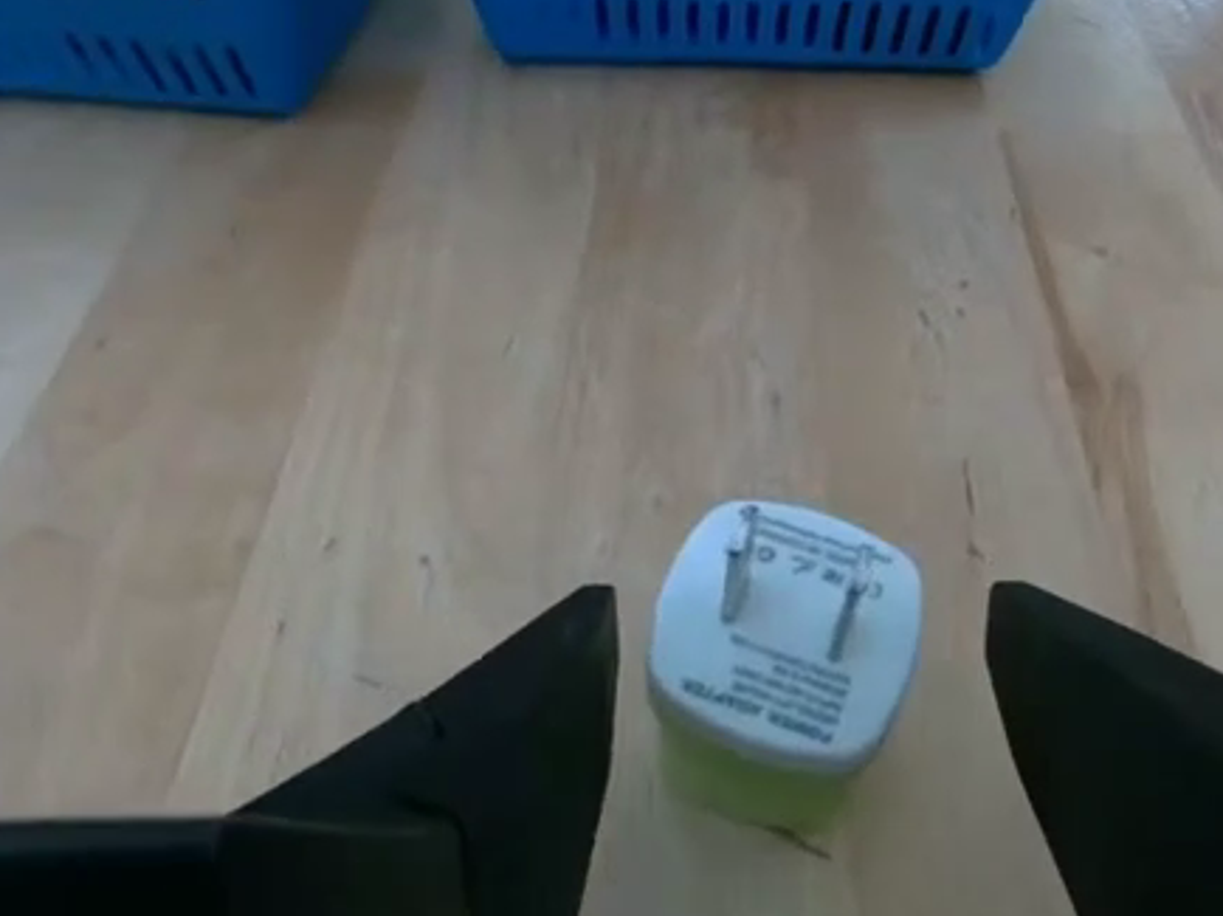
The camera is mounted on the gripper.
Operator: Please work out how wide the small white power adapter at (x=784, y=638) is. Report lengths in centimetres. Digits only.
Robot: 2.8
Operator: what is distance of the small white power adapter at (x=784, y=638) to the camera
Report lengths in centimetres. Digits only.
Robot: 10.2
